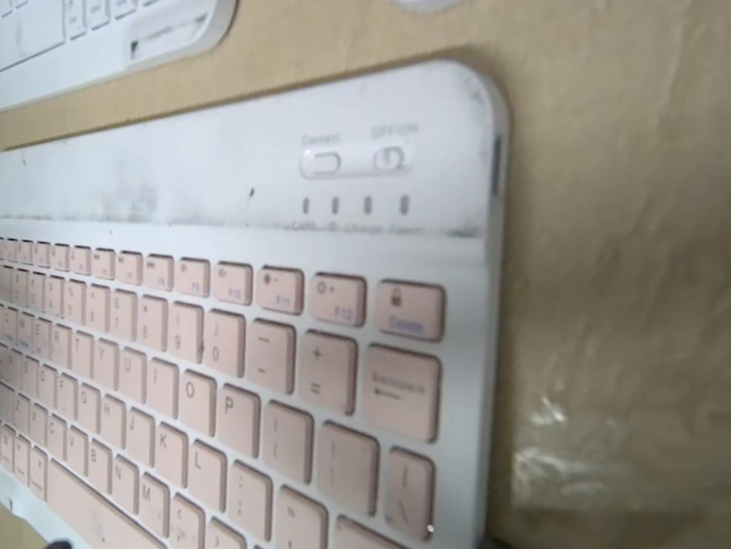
Between pixel 579,413 and pixel 190,423, what's closest to the camera? It's pixel 579,413.
Depth-wise, which is further back, pixel 89,329 or pixel 240,494? Pixel 89,329 lies farther out.
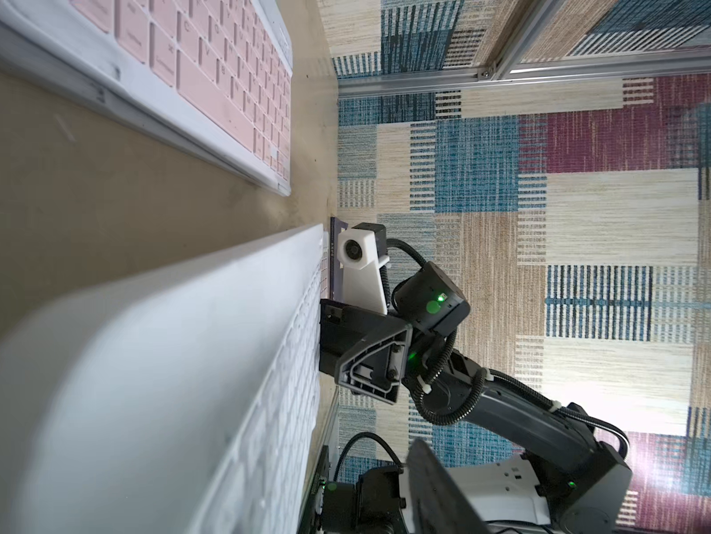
Between pixel 517,204 and pixel 613,505, what's closest to the camera? It's pixel 613,505.
Depth-wise, which is further back, pixel 481,55 or pixel 16,274? Pixel 481,55 lies farther out.
